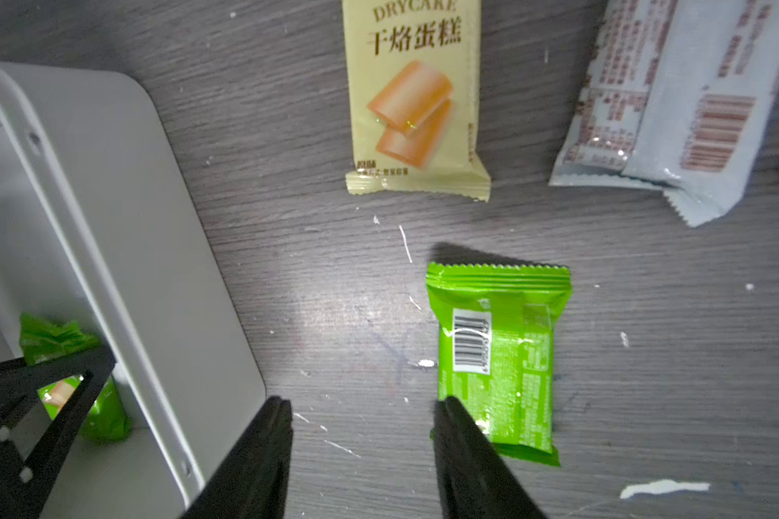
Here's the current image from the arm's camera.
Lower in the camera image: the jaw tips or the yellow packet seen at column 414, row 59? The jaw tips
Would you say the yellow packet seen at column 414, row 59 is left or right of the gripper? Right
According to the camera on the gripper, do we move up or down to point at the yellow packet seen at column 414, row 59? Up
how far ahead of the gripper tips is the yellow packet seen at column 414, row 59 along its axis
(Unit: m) 0.063 m
